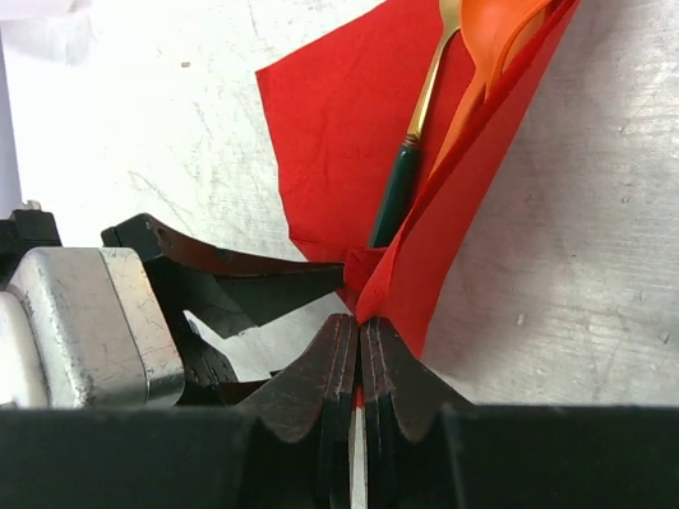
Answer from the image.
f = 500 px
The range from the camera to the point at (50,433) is 33 millimeters.
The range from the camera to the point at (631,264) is 177 millimeters.
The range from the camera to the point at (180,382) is 114 millimeters.
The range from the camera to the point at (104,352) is 104 millimeters.
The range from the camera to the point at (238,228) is 337 millimeters.
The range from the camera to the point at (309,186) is 283 millimeters.
